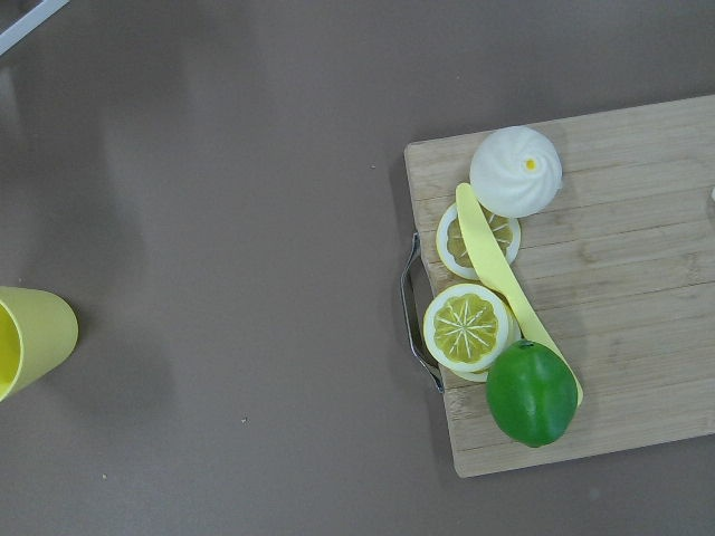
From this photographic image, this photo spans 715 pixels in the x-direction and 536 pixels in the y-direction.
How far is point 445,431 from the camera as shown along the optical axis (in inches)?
14.88

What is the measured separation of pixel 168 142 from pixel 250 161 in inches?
2.41

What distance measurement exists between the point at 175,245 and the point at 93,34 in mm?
166

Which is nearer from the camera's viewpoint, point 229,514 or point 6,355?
point 6,355

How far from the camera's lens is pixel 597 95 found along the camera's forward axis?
37.8 centimetres

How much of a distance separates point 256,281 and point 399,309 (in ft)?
0.346

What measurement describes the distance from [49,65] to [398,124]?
257mm

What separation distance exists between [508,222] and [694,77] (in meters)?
0.180

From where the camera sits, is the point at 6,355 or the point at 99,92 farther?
the point at 99,92

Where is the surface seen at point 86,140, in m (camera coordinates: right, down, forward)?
(-0.196, -0.095, 0.375)

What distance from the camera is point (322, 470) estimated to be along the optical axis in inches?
14.80

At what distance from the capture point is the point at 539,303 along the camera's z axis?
365 millimetres

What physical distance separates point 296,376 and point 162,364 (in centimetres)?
9.7

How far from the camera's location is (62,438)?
1.224ft

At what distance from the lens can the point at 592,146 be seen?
1.197ft

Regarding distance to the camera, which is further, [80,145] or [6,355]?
[80,145]

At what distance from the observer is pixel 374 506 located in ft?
1.233

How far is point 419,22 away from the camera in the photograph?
377 mm

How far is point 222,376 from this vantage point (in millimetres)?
375

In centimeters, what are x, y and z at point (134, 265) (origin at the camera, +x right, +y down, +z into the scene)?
(-16.1, -0.4, 37.5)

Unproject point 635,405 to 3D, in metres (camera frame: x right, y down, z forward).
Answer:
(0.195, 0.095, 0.365)
